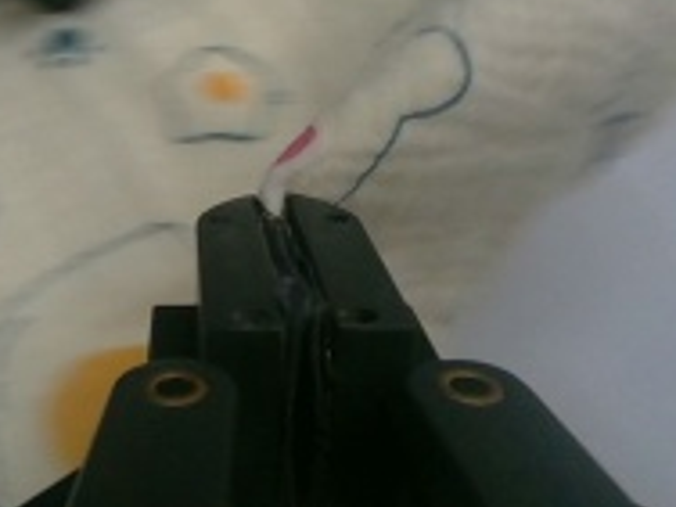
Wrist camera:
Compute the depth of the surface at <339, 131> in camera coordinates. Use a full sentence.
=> The photo places the surface at <339, 131> at a depth of 0.143 metres.
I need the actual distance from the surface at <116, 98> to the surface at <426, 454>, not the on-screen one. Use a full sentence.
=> The distance from the surface at <116, 98> to the surface at <426, 454> is 0.151 metres.
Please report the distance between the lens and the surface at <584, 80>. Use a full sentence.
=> The photo places the surface at <584, 80> at a depth of 0.139 metres.
